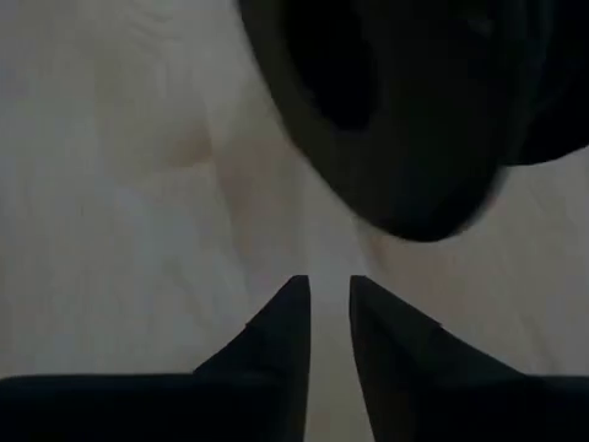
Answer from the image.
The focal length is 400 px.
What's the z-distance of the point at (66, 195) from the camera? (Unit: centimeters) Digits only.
15.5

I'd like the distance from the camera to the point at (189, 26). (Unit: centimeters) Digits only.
17.4

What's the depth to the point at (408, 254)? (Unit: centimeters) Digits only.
14.0

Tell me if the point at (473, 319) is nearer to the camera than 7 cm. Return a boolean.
False

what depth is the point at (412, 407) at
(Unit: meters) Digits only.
0.063

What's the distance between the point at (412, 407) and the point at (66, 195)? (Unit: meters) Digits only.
0.147

